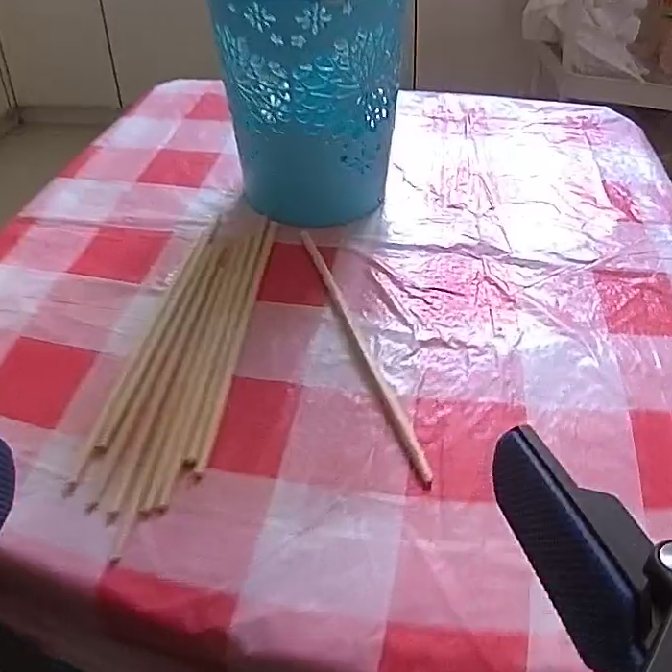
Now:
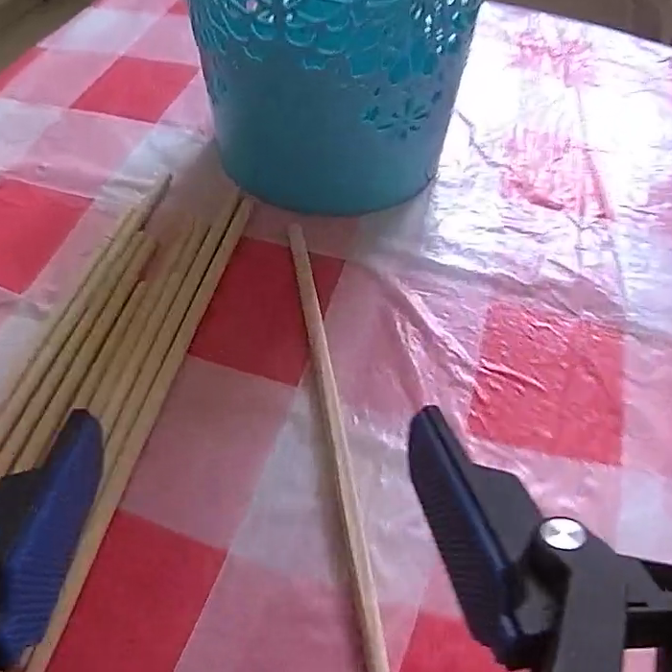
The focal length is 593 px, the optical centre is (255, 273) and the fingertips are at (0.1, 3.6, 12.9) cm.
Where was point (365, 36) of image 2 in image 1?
[338, 115]
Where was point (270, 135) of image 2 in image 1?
[286, 180]
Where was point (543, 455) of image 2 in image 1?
[469, 323]
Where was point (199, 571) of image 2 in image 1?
[288, 396]
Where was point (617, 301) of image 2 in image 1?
[504, 249]
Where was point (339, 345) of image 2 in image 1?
[343, 286]
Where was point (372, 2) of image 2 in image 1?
[341, 96]
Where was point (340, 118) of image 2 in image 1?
[327, 163]
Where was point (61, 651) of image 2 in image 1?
[216, 448]
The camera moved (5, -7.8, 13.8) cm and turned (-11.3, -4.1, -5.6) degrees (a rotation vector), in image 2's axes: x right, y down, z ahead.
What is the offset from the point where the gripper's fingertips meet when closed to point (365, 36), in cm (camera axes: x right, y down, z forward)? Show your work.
In image 1: (338, 115)
Lens distortion: noticeable, but triangulation still works here
With the camera's turn undone = (338, 115) rotated by (11.3, 4.1, 5.6) degrees = (412, -10)
Disparity in x = 412 - 365 = 47 px
Pixels from centre = 412 - 255 = 157 px
Depth = (focal length · move right - pixels from centre · move ahead) / disparity = (593 · 5 - 157 · 13.8) / 47 = (2965 - 2166.6) / 47 = 798.4 / 47 = 17.0 cm
Right of the camera ≈ 3.3 cm
Down from the camera ≈ -7.3 cm
Offset = (right, down, depth) - fingertips = (3.3, -7.3, 17.0) - (0.1, 3.6, 12.9) = (3.2, -10.9, 4.1) cm
If I closed now, would that point be between the fingertips? no
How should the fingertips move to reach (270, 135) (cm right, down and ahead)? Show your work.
In image 1: (286, 180)
Lens distortion: small
With the camera's turn undone = (286, 180) rotated by (11.3, 4.1, 5.6) degrees = (347, 60)
Disparity in x = 347 - 270 = 77 px
Pixels from centre = 347 - 255 = 92 px
Depth = (focal length · move right - pixels from centre · move ahead) / disparity = (593 · 5 - 92 · 13.8) / 77 = (2965 - 1269.6) / 77 = 1695.4 / 77 = 22.0 cm
Right of the camera = (x - centre x) · depth / focal length = (270 - 255) · 22.0 / 593 = 0.6 cm
Down from the camera = (y - centre y) · depth / focal length = (135 - 273) · 22.0 / 593 = -5.1 cm
Offset = (right, down, depth) - fingertips = (0.6, -5.1, 22.0) - (0.1, 3.6, 12.9) = (0.5, -8.7, 9.1) cm
If I closed now, would that point be between the fingertips? no
